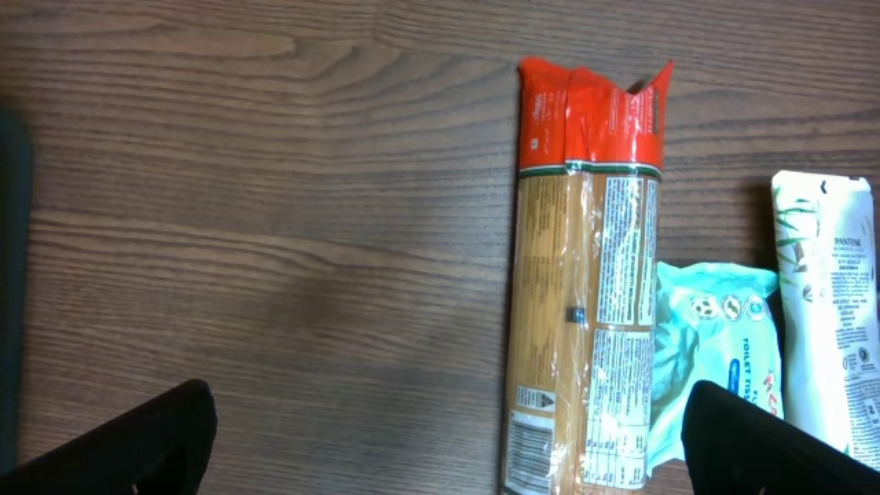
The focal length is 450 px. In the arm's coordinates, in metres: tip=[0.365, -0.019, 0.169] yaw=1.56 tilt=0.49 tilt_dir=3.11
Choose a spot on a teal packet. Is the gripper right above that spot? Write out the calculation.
Teal packet: at (717, 345)
Spot straight below the gripper: (435, 314)
Offset right in the picture ≈ 0.152 m
Offset up in the picture ≈ -0.012 m
Picture right, in the arm's axes = (cos(yaw), sin(yaw)) = (cos(1.56), sin(1.56)) = (0.011, 1.000)
Picture up, in the arm's axes = (-sin(yaw), cos(yaw)) = (-1.000, 0.011)
Move = offset right × picture right + offset up × picture up = 0.152 × (0.011, 1.000) + (-0.012) × (-1.000, 0.011) = (0.014, 0.152) m
New position = tip + move = (0.365, -0.019) + (0.014, 0.152) = (0.379, 0.133) m
Distance to move = √(0.014² + 0.152²) = 0.153 m
Lined up (within 0.02 m)? 0.153 ≥ 0.02, so no
